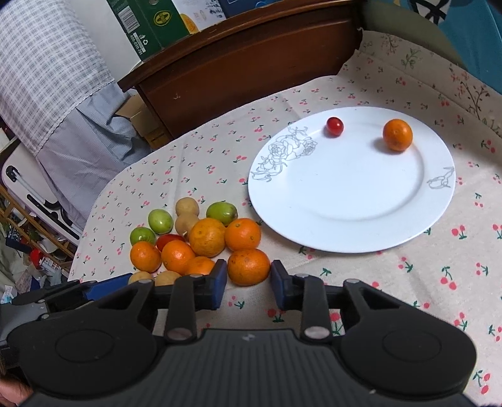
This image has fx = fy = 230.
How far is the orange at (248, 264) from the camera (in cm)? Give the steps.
Real span ≈ 2.6 cm
Endpoints: (248, 249), (248, 285)
Span in the image = 285 − 249 = 36 px
Distance from the camera = focal length × real span ÷ span in the image = 230 × 2.6 ÷ 36 = 16.6 cm
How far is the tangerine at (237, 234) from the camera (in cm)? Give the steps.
Real span ≈ 2.9 cm
Endpoints: (225, 236), (260, 231)
Span in the image = √((260 − 225)² + (236 − 231)²) = 35 px
Distance from the camera = focal length × real span ÷ span in the image = 230 × 2.9 ÷ 35 = 19.1 cm
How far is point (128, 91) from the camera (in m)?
0.69
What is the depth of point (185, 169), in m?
0.33
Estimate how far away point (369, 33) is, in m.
0.27
